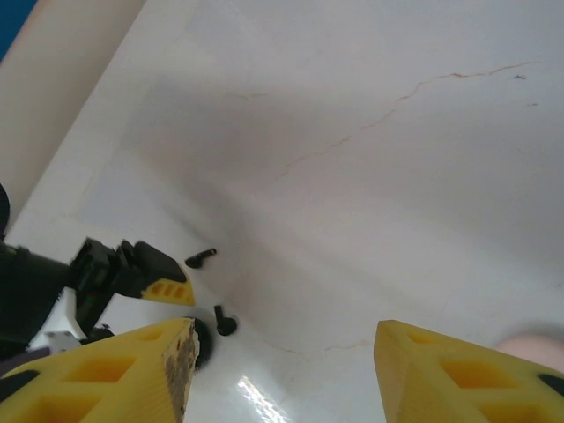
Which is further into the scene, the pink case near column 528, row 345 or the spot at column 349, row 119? the spot at column 349, row 119
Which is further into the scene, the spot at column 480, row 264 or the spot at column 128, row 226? the spot at column 128, row 226
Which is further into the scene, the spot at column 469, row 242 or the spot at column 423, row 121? the spot at column 423, row 121
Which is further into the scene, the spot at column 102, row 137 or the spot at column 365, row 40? the spot at column 102, row 137
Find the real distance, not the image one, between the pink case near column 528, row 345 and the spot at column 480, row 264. about 49 millimeters
